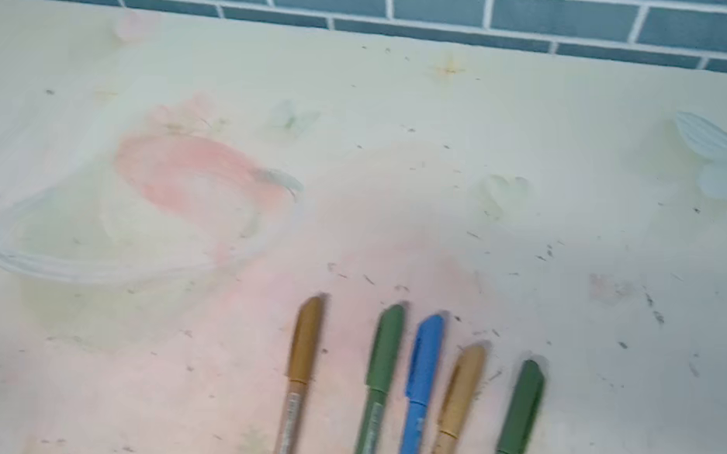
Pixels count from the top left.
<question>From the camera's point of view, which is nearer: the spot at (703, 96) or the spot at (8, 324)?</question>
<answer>spot at (8, 324)</answer>
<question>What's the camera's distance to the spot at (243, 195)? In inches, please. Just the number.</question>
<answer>17.4</answer>
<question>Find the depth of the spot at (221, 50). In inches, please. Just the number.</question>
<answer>21.4</answer>
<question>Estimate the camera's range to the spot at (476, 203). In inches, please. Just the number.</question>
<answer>16.7</answer>
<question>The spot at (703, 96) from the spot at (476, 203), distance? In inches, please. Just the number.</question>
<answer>8.6</answer>
